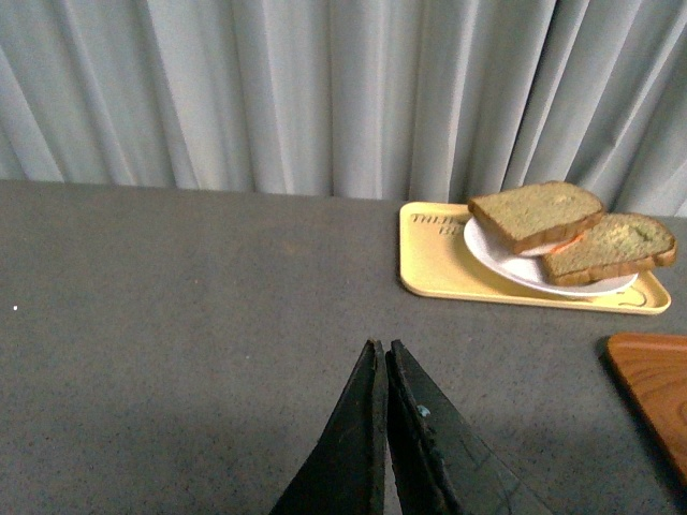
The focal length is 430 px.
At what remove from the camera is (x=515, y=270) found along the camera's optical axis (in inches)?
20.67

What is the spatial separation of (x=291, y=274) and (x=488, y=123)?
14.77 inches

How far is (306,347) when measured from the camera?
42.6 cm

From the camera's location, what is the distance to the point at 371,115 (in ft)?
2.058

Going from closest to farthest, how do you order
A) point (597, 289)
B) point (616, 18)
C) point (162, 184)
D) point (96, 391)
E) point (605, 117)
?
point (96, 391), point (597, 289), point (616, 18), point (605, 117), point (162, 184)

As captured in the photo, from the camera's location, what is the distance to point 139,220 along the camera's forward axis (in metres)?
0.662

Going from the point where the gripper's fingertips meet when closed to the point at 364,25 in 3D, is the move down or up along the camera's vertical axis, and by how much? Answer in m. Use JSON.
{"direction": "up", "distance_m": 0.331}

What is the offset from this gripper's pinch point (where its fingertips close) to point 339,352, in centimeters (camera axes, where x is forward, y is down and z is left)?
(31.8, 6.6, 1.2)

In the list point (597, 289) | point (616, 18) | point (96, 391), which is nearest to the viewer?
point (96, 391)

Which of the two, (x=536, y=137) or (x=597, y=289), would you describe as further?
(x=536, y=137)

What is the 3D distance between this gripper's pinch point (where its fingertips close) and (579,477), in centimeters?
30.1

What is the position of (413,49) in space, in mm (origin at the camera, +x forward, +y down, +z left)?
(597, -299, -100)

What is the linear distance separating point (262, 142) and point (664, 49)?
55.3 centimetres

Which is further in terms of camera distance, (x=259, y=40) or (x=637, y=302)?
(x=259, y=40)

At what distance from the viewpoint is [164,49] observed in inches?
22.69

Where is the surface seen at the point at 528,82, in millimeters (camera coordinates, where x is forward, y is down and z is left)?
(576, -246, -252)

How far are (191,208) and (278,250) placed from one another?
0.210 m

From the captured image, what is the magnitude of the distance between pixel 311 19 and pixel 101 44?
0.303 meters

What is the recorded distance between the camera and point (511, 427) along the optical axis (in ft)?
1.139

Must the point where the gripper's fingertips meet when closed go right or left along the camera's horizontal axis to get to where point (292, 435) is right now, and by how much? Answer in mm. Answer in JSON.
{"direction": "left", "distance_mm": 49}

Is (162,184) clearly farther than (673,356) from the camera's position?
Yes

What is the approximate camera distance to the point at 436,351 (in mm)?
419

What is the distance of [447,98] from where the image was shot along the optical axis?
600 mm

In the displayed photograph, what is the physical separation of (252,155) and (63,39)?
0.303 m

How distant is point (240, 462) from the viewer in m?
0.320

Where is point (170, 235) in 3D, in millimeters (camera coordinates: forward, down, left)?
(621, -41, 251)

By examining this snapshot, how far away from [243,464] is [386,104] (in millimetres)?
519
